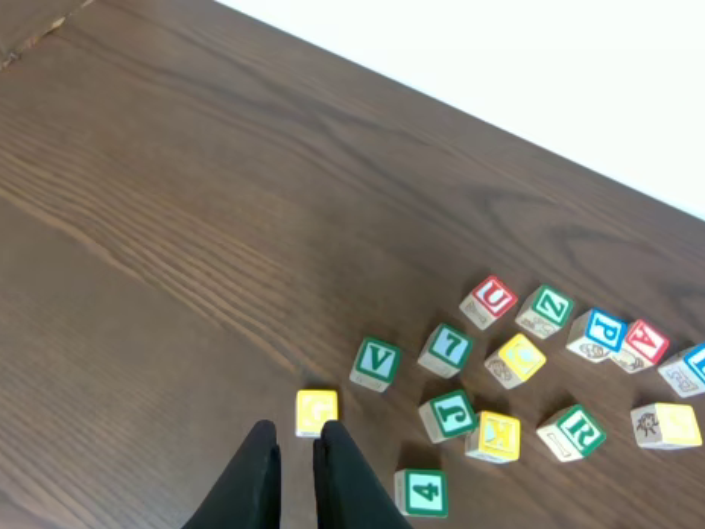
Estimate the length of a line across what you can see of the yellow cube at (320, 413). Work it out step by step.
True span ≈ 3.0 cm
Endpoints: (297, 413), (336, 413)
Span in pixels = 336 - 297 = 39 px
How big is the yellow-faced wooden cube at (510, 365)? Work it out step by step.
True span ≈ 3.9 cm
Endpoints: (497, 378), (533, 345)
Span in pixels = sqrt((533 - 497)^2 + (378 - 345)^2) = 49 px
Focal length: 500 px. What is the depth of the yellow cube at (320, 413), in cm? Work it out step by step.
Distance from the camera = focal length * true span / span in pixels = 500 * 3.0 / 39 = 38.5 cm
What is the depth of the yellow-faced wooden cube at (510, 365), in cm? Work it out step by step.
Distance from the camera = focal length * true span / span in pixels = 500 * 3.9 / 49 = 39.8 cm
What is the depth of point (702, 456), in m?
0.398
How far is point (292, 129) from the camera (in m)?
0.527
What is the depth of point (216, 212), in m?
0.478
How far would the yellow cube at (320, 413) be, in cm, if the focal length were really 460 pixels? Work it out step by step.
Distance from the camera = focal length * true span / span in pixels = 460 * 3.0 / 39 = 35.4 cm
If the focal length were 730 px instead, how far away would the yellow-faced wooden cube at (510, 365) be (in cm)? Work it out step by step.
Distance from the camera = focal length * true span / span in pixels = 730 * 3.9 / 49 = 58.1 cm
